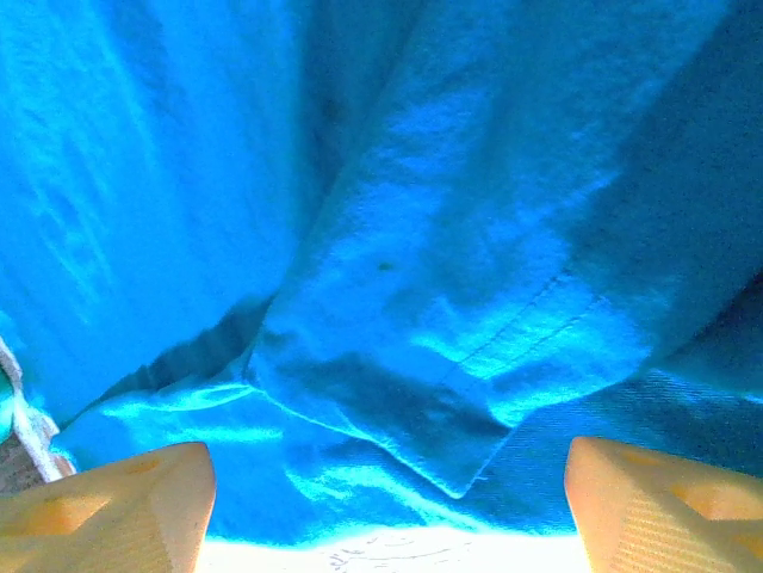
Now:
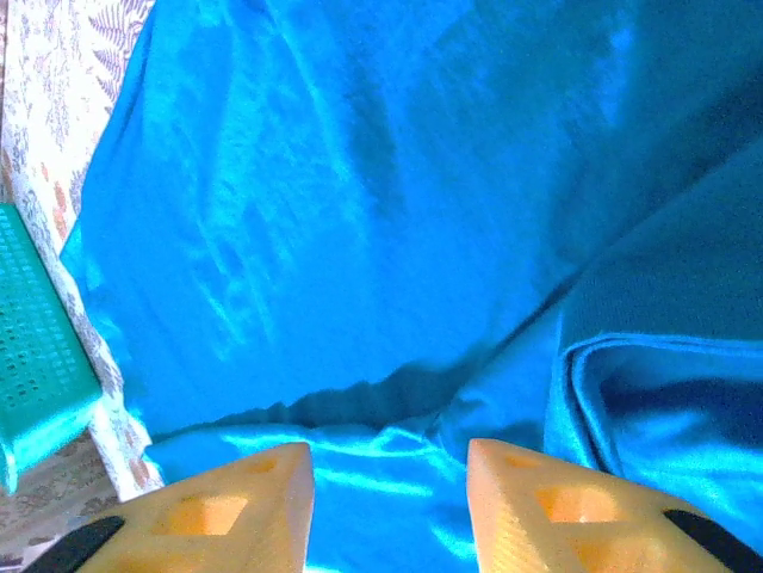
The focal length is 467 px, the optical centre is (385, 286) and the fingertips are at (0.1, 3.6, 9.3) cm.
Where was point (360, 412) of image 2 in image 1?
[209, 360]
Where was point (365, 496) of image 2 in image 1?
[232, 449]
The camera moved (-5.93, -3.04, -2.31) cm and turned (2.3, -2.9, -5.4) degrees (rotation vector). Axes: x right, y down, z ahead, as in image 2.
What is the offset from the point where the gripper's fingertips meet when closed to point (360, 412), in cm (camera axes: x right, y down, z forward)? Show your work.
In image 1: (209, 360)
Lens distortion: small
Corrected for the turn = (209, 360) rotated by (-2.3, 2.9, 5.4) degrees = (228, 362)
Shift in x = 228 - 360 = -132 px
Pixels from centre = 228 - 385 = -157 px
Depth = (focal length · move right - pixels from centre · move ahead) / shift = (467 · (-5.93) - (-157) · (-2.31)) / (-132) = (-2769.31 - 362.67) / (-132) = -3131.98 / (-132) = 23.7 cm
Right of the camera = (x - centre x) · depth / focal length = (360 - 385) · 23.7 / 467 = -1.3 cm
Down from the camera = (y - centre y) · depth / focal length = (412 - 286) · 23.7 / 467 = 6.4 cm
From the fingertips = (right, down, depth) - fingertips = (-1.3, 6.4, 23.7) - (0.1, 3.6, 9.3) = (-1.4, 2.8, 14.4) cm
Is that point where the fingertips would close? no
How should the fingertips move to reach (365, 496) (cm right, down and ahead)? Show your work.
In image 1: (232, 449)
Lens distortion: small
Corrected for the turn = (232, 449) rotated by (-2.3, 2.9, 5.4) degrees = (240, 453)
Shift in x = 240 - 365 = -125 px
Pixels from centre = 240 - 385 = -145 px
Depth = (focal length · move right - pixels from centre · move ahead) / shift = (467 · (-5.93) - (-145) · (-2.31)) / (-125) = (-2769.31 - 334.95) / (-125) = -3104.26 / (-125) = 24.8 cm
Right of the camera = (x - centre x) · depth / focal length = (365 - 385) · 24.8 / 467 = -1.1 cm
Down from the camera = (y - centre y) · depth / focal length = (496 - 286) · 24.8 / 467 = 11.2 cm
From the fingertips = (right, down, depth) - fingertips = (-1.1, 11.2, 24.8) - (0.1, 3.6, 9.3) = (-1.2, 7.6, 15.5) cm
Is that point where the fingertips would close? no
